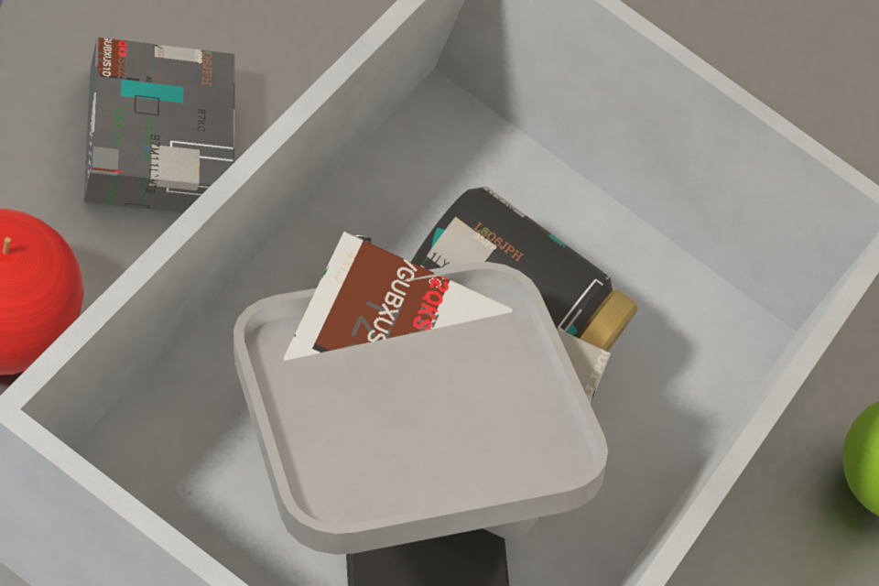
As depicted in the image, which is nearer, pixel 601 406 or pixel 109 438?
pixel 109 438

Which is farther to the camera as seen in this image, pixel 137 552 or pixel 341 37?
pixel 341 37

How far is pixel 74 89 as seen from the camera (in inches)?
42.11

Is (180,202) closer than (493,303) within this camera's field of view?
No

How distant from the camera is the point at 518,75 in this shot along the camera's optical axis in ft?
3.61

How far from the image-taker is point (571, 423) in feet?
2.94

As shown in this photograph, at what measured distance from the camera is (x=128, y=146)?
1.03m

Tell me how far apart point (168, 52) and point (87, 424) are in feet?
0.69

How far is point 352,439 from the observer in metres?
0.88

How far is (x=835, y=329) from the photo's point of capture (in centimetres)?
96.8

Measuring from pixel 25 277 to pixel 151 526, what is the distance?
15.7 centimetres

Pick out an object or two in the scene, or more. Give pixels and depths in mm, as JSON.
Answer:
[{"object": "box", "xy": [157, 124], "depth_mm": 1037}]

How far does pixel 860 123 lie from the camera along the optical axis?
120.1cm

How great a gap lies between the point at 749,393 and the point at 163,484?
1.022 ft

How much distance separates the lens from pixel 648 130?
42.17 inches

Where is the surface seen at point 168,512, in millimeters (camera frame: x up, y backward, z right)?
(-101, -961, -125)

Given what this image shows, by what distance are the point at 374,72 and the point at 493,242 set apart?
100 mm

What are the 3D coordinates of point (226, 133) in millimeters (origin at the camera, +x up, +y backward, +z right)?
(80, -1045, -106)
